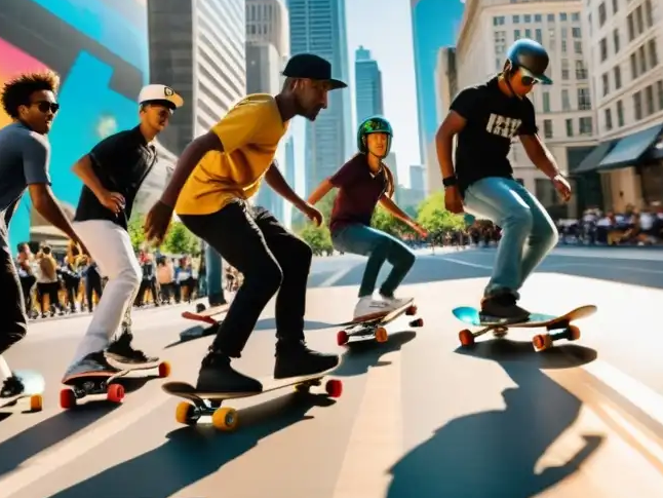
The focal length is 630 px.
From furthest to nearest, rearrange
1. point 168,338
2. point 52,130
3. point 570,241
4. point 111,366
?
point 570,241 > point 52,130 > point 168,338 > point 111,366

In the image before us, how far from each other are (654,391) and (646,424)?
1.83 feet

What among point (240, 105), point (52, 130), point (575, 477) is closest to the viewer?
point (575, 477)

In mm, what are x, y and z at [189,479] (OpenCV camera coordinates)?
(-521, 851, 2476)

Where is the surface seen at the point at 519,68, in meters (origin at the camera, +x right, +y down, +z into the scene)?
(1.46, -1.40, 4.65)

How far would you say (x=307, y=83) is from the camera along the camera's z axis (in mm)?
3474

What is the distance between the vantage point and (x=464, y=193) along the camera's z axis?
5.07 meters

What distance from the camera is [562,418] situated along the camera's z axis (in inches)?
110

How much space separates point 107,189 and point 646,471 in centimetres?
371

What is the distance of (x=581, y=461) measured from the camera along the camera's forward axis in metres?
2.26

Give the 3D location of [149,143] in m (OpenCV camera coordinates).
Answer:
(-1.39, -0.82, 4.93)

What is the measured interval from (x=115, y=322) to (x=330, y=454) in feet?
7.46

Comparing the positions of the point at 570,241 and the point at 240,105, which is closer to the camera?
the point at 240,105

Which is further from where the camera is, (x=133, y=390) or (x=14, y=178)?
(x=133, y=390)

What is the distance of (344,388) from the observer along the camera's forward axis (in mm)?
3932

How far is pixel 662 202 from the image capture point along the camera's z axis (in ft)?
120

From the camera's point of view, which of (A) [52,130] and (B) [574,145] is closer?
(A) [52,130]

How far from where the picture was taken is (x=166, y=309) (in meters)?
13.8

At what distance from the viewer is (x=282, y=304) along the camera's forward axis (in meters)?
3.70

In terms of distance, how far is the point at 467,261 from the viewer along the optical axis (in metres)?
22.9

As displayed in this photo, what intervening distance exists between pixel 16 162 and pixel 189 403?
5.47ft

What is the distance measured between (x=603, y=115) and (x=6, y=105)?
4906cm

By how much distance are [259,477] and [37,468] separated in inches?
39.7
